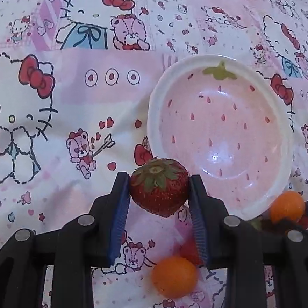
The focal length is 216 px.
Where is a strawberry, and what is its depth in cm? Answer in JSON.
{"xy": [159, 186], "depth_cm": 10.3}
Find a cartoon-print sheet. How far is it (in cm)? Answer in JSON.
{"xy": [16, 111], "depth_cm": 17.3}
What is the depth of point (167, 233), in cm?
19.0
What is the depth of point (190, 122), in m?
0.24
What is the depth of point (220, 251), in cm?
6.5
